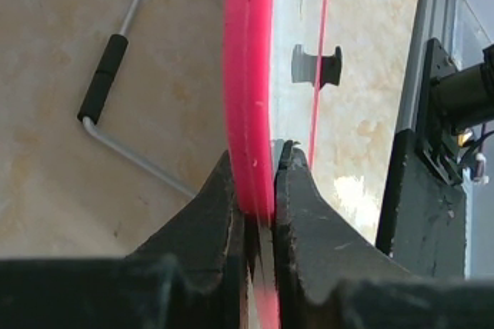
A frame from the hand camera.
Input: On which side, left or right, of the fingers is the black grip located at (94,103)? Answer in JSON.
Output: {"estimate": "left"}
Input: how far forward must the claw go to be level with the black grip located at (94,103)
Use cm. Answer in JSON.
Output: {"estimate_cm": 9}
